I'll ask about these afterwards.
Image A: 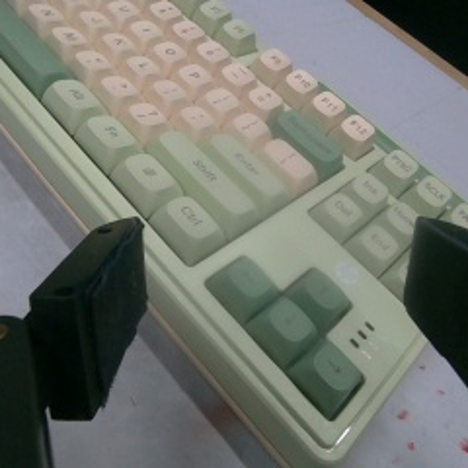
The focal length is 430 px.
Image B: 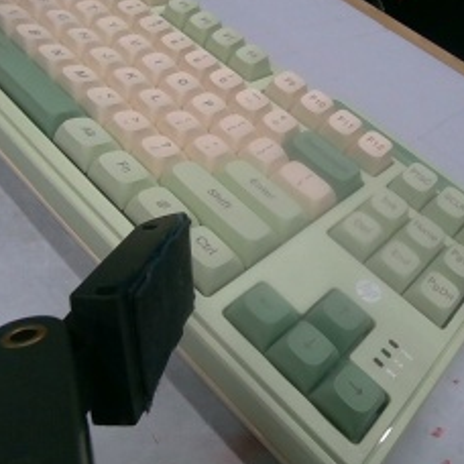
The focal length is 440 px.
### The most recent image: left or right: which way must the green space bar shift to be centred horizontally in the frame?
Right

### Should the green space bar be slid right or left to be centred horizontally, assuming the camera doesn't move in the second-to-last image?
Right

